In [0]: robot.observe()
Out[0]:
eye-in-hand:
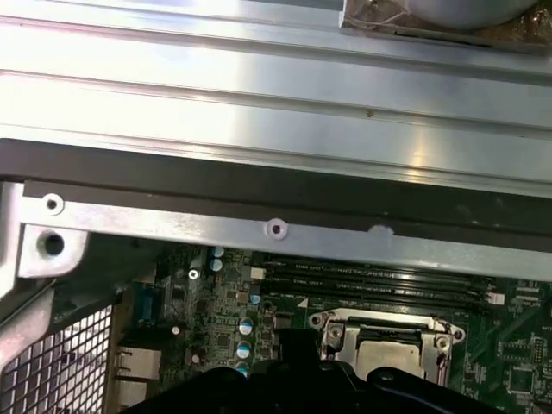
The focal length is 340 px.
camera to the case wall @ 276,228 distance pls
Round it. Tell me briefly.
About 8 cm.
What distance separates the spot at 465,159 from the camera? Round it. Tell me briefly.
Roughly 25 cm from the viewpoint.
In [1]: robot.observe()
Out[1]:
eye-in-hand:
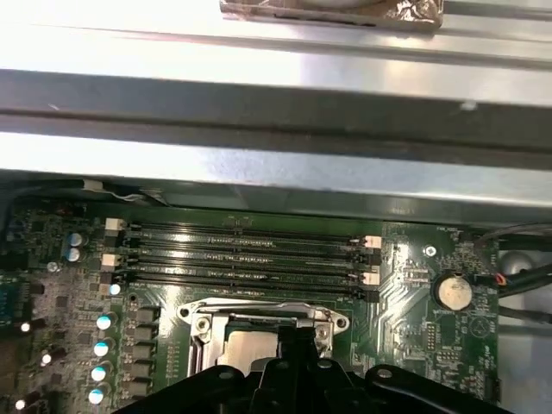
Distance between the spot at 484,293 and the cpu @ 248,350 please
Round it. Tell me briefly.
15 cm or so.
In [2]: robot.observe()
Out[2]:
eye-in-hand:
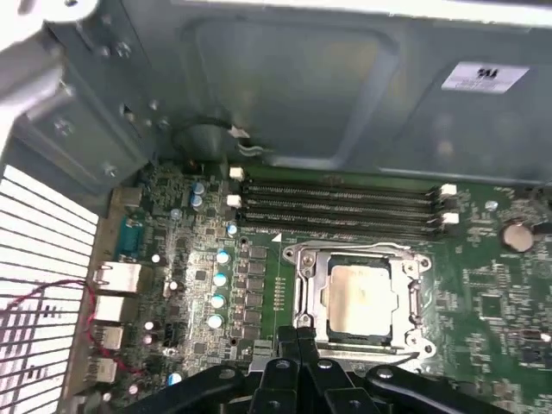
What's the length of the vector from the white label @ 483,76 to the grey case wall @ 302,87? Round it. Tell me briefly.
They're about 8 cm apart.
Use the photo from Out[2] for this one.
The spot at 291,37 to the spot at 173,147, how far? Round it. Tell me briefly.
12 cm
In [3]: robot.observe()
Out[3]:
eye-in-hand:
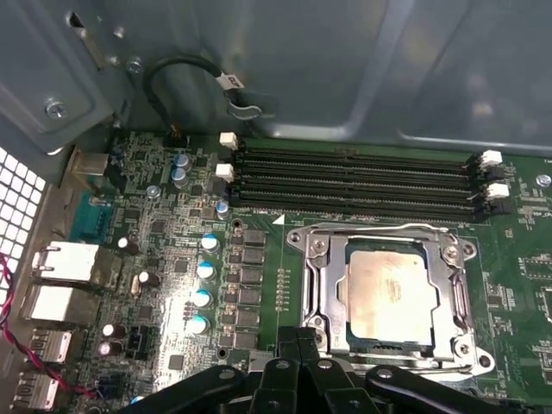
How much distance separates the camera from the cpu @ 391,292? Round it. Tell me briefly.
17 cm from the camera.
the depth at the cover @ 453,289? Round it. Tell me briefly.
17 cm from the camera.
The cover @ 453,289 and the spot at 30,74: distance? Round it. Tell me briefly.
Just about 20 cm.
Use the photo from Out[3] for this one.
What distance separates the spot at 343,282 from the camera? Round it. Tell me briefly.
The depth is 17 cm.
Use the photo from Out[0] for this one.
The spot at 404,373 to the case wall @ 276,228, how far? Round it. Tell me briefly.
Straight line: 7 cm.
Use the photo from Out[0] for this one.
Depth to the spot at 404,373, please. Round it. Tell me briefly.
The depth is 11 cm.
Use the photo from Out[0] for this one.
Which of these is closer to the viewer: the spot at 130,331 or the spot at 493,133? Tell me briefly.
The closer one is the spot at 130,331.
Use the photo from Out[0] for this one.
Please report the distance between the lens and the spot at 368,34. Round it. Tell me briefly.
The depth is 25 cm.
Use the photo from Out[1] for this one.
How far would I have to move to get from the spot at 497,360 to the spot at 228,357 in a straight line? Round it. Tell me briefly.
~16 cm
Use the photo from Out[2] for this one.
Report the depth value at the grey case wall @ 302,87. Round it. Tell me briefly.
Roughly 17 cm.
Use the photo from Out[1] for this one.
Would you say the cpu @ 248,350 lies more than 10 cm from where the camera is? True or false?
true
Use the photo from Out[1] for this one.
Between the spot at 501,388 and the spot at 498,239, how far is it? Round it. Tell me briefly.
My estimate is 10 cm.
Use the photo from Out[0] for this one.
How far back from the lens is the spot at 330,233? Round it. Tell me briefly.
I'd estimate 8 cm.
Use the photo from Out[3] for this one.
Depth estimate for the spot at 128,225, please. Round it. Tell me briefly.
It's about 19 cm away.
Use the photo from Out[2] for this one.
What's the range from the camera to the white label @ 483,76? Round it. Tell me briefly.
15 cm.
